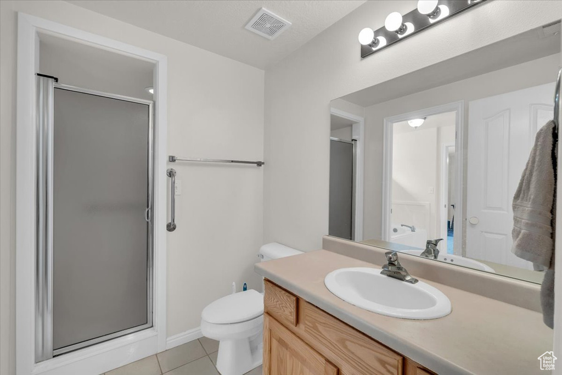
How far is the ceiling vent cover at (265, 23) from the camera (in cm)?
166.4
